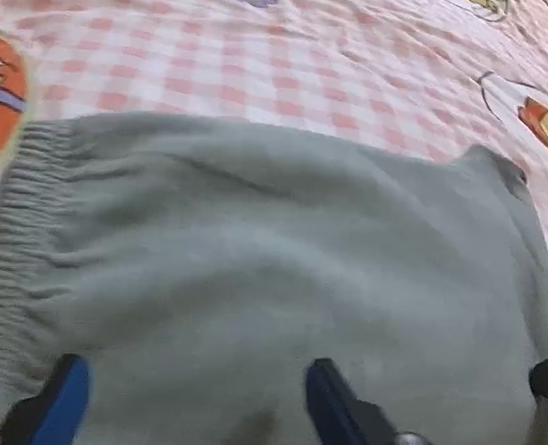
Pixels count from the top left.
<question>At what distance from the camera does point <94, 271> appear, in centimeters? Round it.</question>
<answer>around 13 cm</answer>
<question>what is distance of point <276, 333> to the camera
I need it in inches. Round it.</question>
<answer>around 6 in</answer>
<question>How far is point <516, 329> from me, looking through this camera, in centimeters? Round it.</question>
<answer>around 19 cm</answer>
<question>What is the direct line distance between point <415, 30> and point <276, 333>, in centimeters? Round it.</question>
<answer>around 46 cm</answer>
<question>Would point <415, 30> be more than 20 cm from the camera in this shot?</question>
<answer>yes</answer>
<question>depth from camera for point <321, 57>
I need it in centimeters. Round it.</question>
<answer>around 33 cm</answer>
